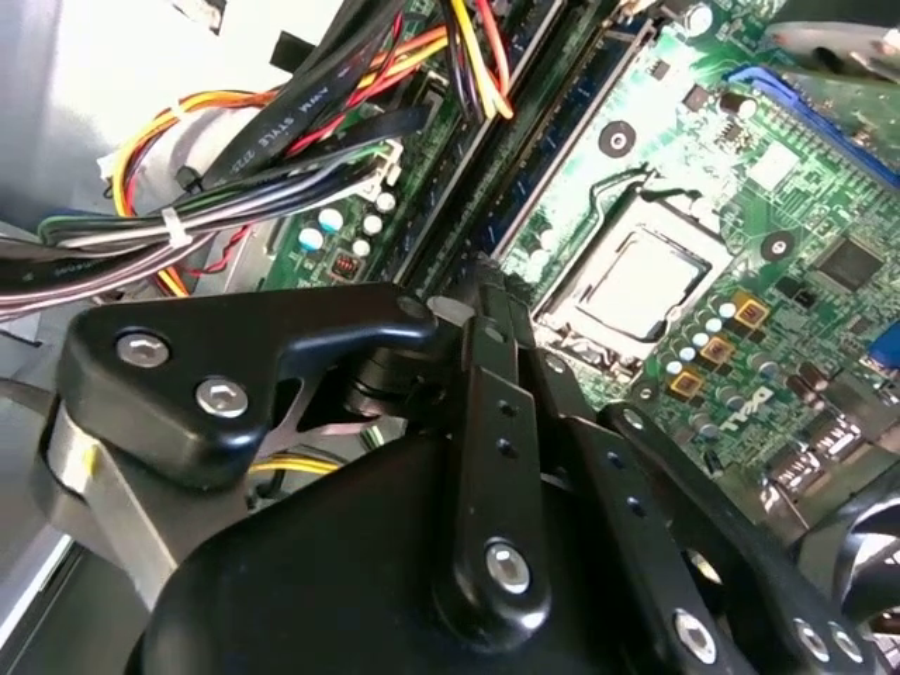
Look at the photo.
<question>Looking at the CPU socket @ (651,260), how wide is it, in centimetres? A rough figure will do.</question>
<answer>About 6 centimetres</answer>
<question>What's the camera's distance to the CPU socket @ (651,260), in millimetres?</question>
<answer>About 195 millimetres</answer>
